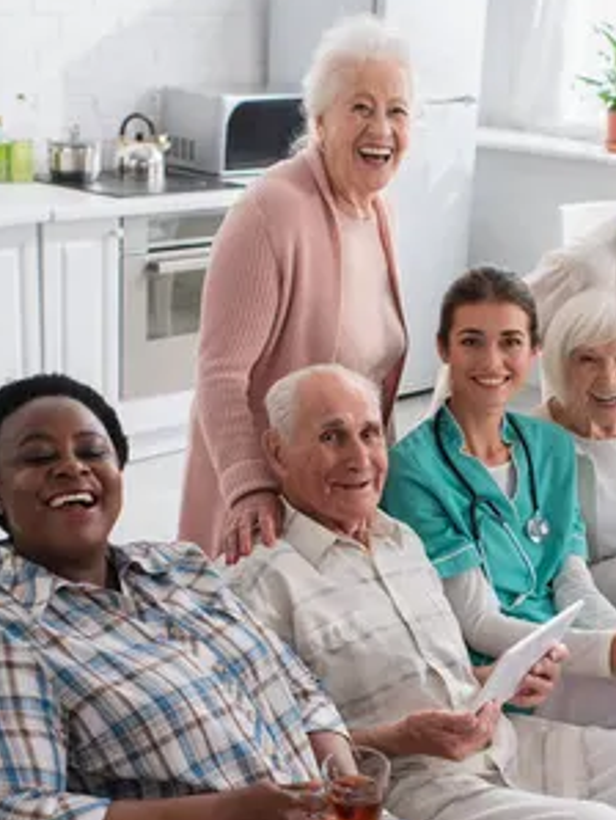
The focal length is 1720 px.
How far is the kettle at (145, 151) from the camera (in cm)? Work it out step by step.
Endpoints: (145, 113), (145, 187)
Real size ≈ 22.4 cm
Size in pixels = 187 − 113 = 74 px
Distance = focal length × real size ÷ size in pixels = 1720 × 22.4 ÷ 74 = 520.6 cm
